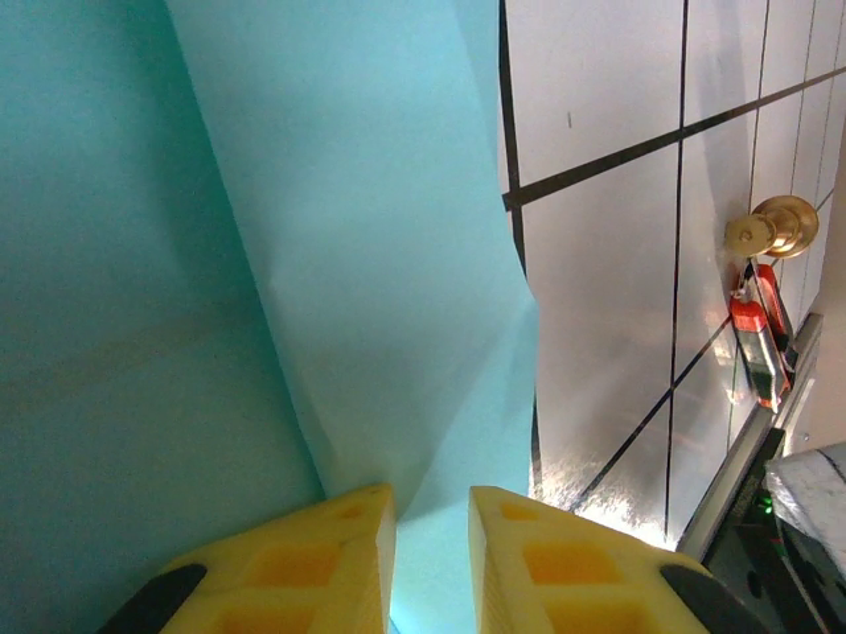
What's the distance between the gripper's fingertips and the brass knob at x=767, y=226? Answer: 8.2 in from the fingertips.
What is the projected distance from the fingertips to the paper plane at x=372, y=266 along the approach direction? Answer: 0.5 in in the pointing direction.
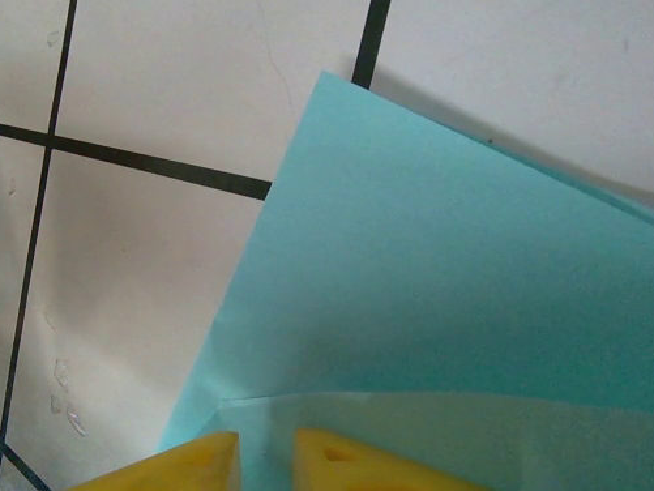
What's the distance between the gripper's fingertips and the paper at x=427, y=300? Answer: 1.6 in from the fingertips.
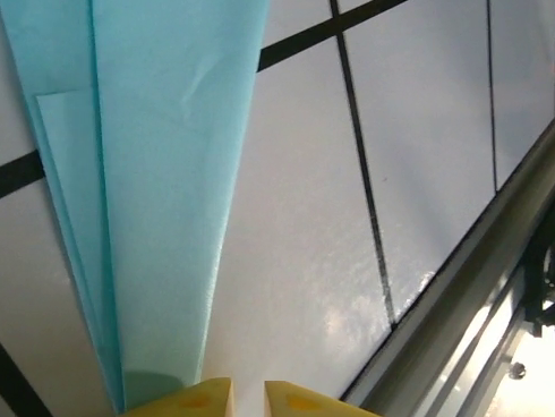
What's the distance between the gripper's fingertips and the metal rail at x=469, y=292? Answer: 5.9 in from the fingertips.
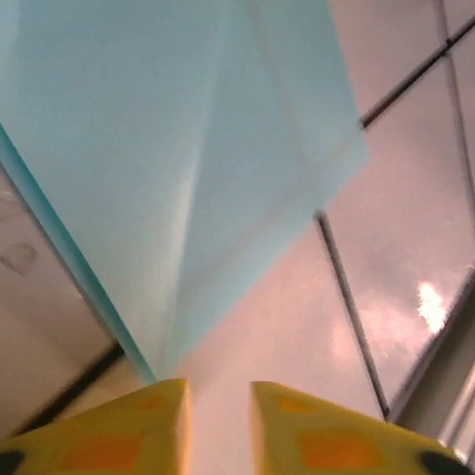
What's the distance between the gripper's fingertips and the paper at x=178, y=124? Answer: 2.3 in from the fingertips.
